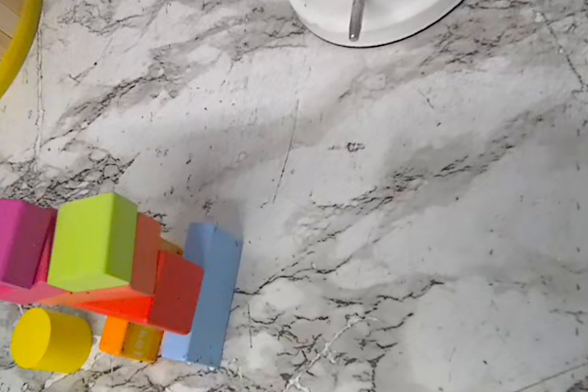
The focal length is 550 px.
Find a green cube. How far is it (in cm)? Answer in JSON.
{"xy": [98, 225], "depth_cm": 20.5}
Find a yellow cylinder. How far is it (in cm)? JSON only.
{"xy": [53, 341], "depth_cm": 28.7}
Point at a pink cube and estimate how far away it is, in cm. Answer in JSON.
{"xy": [10, 225], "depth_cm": 20.6}
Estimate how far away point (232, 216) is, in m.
0.288
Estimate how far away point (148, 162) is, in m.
0.331
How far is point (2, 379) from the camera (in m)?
0.336
